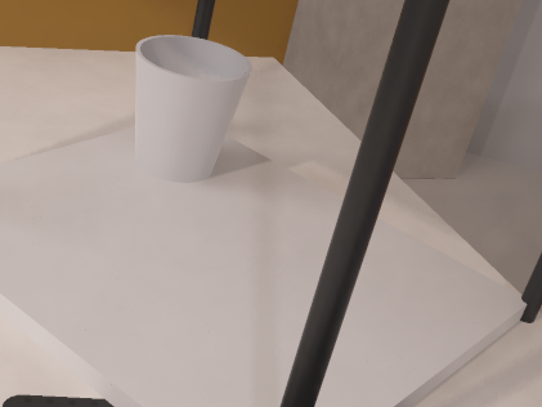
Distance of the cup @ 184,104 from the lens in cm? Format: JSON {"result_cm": 60.8}
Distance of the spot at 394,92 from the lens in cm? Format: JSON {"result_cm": 30.6}
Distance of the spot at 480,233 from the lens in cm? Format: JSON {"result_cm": 231.4}
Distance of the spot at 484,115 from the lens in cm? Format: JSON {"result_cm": 269.5}
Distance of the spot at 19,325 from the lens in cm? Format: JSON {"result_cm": 48.4}
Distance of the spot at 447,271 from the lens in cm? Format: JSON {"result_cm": 62.1}
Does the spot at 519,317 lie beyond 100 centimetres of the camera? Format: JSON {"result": false}
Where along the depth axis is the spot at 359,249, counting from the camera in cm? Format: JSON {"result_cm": 33.4}
